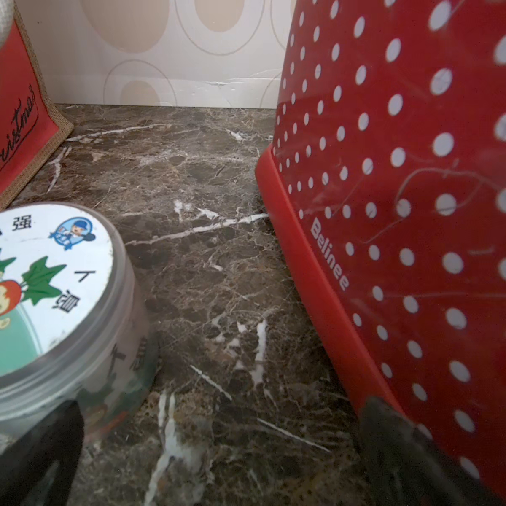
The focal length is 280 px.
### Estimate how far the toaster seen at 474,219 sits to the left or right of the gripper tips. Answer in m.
right: 0.072 m

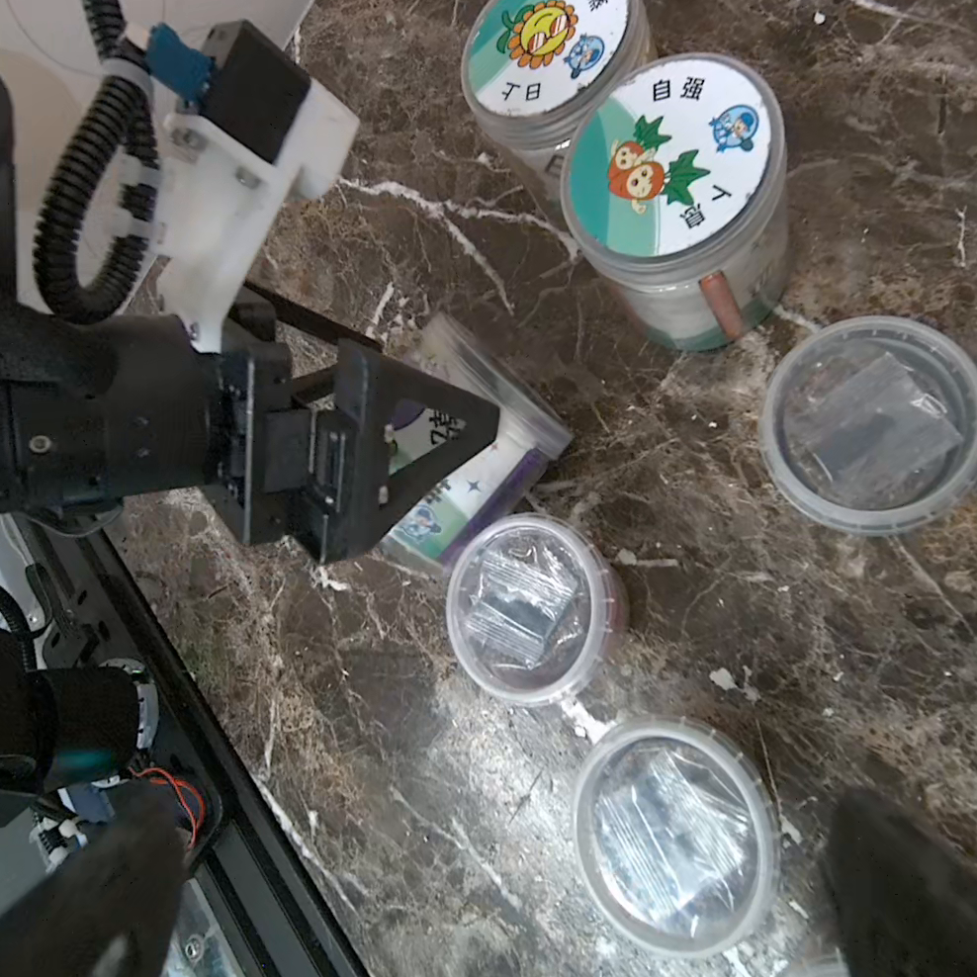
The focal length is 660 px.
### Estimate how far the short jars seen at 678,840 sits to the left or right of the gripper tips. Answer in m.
right: 0.058 m

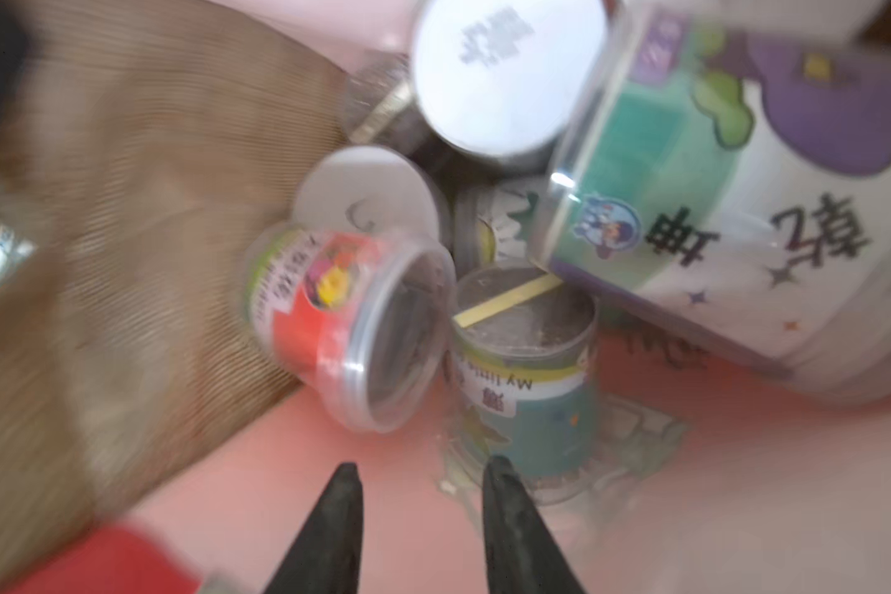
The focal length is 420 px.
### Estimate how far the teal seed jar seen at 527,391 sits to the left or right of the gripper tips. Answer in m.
right: 0.033 m

